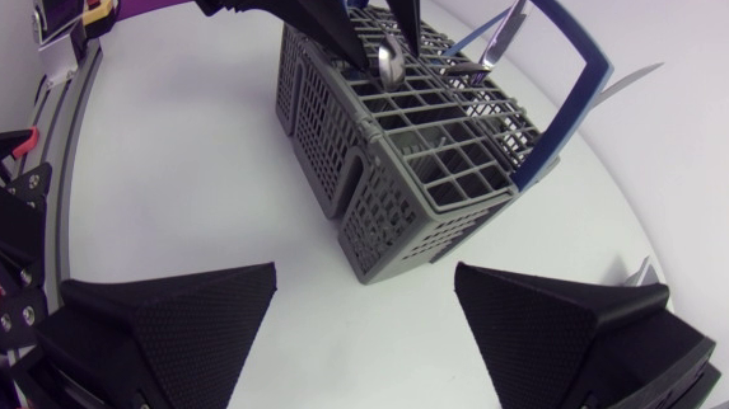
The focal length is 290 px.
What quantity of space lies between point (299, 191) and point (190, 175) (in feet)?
0.341

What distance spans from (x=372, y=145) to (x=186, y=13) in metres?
0.532

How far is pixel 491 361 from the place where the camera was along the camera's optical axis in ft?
0.245

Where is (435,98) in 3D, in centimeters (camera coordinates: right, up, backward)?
(4.6, 6.9, -17.6)

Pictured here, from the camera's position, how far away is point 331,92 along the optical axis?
17.0cm

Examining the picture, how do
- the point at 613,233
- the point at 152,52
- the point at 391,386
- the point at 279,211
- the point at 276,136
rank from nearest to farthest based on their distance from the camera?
1. the point at 391,386
2. the point at 279,211
3. the point at 276,136
4. the point at 152,52
5. the point at 613,233

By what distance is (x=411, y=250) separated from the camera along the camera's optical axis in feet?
0.549

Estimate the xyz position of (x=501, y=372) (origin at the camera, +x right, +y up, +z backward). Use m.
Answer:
(0.040, -0.050, -0.068)

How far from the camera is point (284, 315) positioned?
0.631 feet

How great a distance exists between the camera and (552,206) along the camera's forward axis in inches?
13.61

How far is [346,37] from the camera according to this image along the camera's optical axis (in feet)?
0.456

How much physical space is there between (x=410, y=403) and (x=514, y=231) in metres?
0.217

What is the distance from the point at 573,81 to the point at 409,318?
66.1 centimetres

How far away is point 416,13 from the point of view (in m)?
0.117

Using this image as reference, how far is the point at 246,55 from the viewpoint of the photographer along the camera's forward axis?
33.9cm

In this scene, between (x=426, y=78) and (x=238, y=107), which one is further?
(x=238, y=107)

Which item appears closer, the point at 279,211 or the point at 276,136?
the point at 279,211
